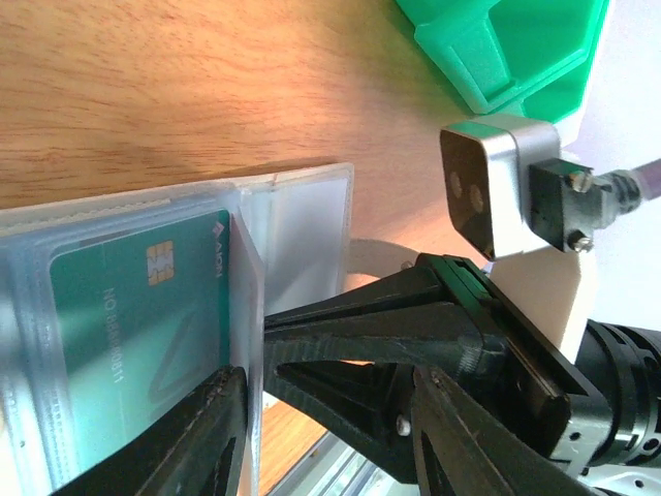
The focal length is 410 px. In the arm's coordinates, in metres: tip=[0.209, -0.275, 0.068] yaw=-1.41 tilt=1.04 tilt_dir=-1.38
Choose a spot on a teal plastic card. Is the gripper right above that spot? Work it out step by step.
Teal plastic card: pixel (140, 299)
Spot straight below the gripper: (238, 347)
Offset right in the image ≈ -0.008 m
Offset up in the image ≈ 0.011 m
Image right, in the arm's axes = (cos(yaw), sin(yaw)) = (cos(-1.41), sin(-1.41)) = (0.160, -0.987)
Image up, in the arm's axes = (-sin(yaw), cos(yaw)) = (0.987, 0.160)
Move = offset right × image right + offset up × image up = -0.008 × (0.160, -0.987) + 0.011 × (0.987, 0.160) = (0.010, 0.010) m
Target = tip + move = (0.209, -0.275) + (0.010, 0.010) = (0.219, -0.265) m
Distance to move = √(0.010² + 0.010²) = 0.014 m
Lined up (within 0.02 m)? 0.014 < 0.02, so yes
